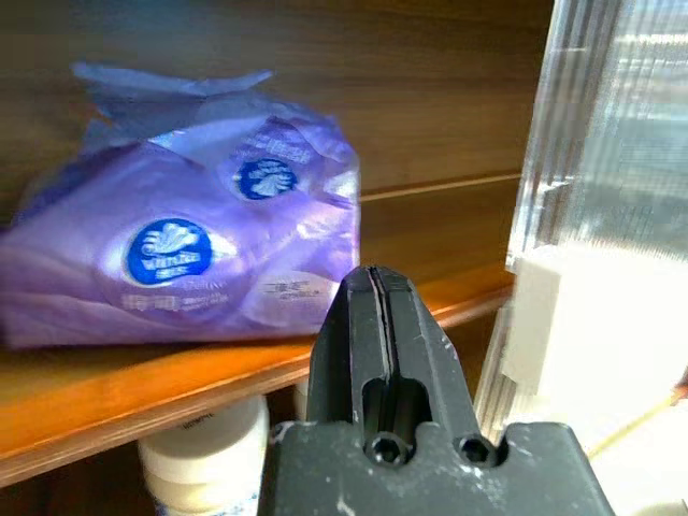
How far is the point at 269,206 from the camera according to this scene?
6.46 inches

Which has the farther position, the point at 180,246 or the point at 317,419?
the point at 180,246

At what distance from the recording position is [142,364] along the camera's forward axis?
0.15 metres

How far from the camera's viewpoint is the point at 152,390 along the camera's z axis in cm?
14.2

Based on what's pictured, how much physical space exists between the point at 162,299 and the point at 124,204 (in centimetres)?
3.8

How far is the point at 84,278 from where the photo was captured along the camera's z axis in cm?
14.1

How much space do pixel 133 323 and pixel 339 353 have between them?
0.10m

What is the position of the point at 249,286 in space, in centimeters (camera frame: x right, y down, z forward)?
(-3.4, 1.0, 15.3)

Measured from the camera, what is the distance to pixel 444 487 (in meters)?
0.06

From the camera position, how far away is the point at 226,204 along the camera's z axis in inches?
6.28

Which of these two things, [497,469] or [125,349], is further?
[125,349]

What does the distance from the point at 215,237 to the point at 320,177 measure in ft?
0.17

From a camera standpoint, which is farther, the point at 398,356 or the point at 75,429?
the point at 75,429

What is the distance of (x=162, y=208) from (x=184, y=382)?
62mm

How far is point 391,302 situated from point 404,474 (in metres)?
0.04

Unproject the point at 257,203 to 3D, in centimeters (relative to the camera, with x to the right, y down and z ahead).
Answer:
(-3.4, -2.1, 16.4)

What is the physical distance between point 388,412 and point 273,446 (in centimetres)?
2.3

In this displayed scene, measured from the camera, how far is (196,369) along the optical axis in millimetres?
151

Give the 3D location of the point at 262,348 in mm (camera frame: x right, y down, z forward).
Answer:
(-31, 34, 162)

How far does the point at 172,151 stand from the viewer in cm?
17.1

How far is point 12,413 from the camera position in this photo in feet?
0.46
